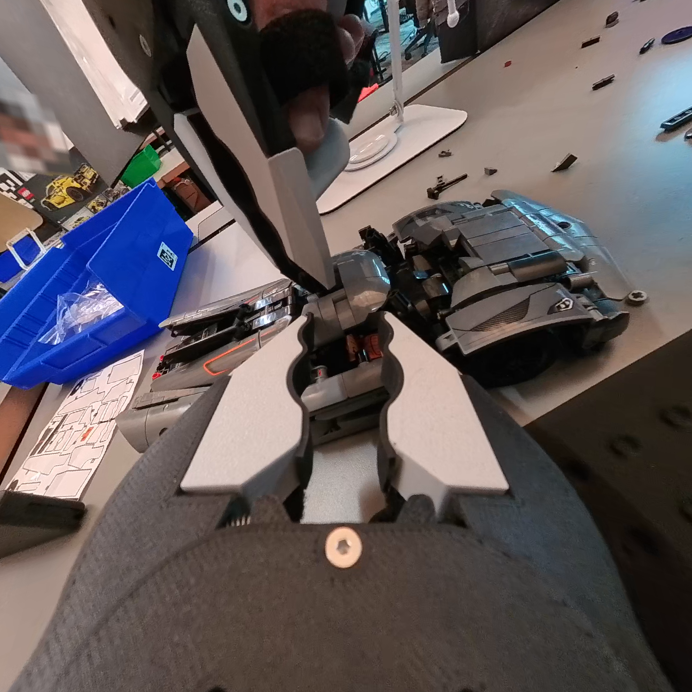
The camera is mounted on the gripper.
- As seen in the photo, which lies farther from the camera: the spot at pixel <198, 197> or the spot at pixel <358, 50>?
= spot at pixel <198, 197>
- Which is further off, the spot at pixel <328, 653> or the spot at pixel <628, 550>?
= spot at pixel <628, 550>
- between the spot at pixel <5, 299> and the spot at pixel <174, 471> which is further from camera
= spot at pixel <5, 299>
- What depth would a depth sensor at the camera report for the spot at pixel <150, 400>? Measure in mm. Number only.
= 173
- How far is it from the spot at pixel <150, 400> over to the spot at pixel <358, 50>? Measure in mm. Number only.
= 220
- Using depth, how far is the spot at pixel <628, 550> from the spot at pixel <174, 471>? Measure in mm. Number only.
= 141
